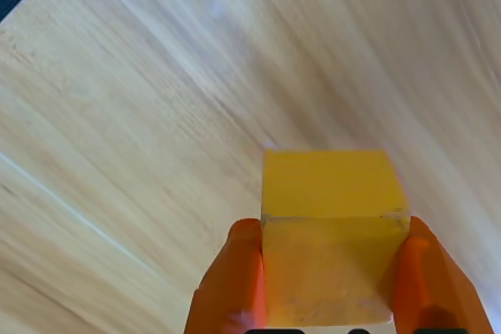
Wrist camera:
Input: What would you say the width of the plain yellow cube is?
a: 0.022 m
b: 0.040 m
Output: b
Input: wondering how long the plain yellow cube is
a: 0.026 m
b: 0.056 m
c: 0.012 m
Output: b
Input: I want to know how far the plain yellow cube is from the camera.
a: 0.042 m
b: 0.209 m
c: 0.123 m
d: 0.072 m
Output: c
